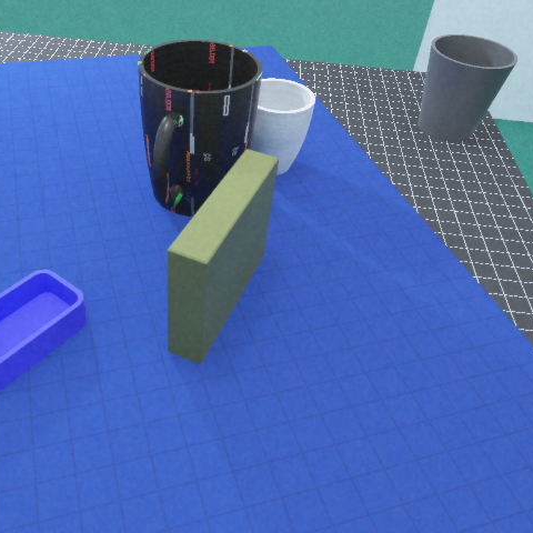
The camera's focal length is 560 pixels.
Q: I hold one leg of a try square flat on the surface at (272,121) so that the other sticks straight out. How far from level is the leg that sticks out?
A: 2 deg
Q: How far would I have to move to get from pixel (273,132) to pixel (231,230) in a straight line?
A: 16.5 cm
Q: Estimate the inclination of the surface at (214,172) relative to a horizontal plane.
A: 85 deg
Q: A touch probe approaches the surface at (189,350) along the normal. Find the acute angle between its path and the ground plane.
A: 0 deg
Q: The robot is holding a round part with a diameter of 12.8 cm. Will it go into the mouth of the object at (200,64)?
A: No
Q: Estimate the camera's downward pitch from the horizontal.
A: 43 deg
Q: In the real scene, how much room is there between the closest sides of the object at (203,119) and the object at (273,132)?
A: 0.6 cm
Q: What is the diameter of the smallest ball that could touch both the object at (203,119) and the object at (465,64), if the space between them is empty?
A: 18.8 cm
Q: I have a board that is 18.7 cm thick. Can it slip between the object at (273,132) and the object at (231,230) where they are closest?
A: No
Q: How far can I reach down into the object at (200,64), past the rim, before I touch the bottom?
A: 9.6 cm
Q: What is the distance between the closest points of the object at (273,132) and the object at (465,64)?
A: 12.8 cm
